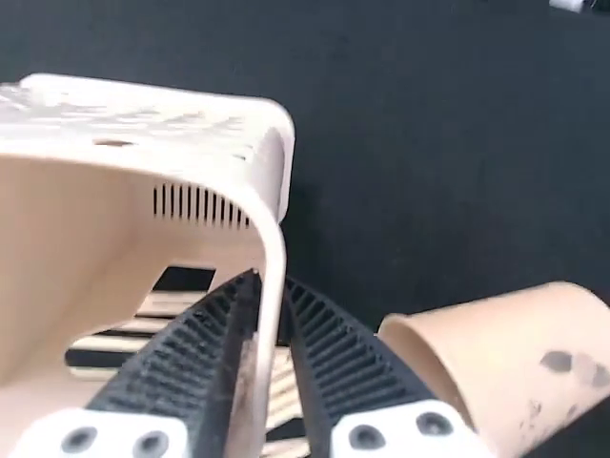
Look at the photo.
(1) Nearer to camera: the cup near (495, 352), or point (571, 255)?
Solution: cup near (495, 352)
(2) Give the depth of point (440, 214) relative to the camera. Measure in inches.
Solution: 9.8
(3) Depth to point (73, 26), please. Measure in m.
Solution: 0.289
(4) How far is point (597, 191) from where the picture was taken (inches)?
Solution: 9.9
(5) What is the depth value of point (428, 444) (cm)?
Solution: 7.3
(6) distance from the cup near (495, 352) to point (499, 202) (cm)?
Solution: 12.6
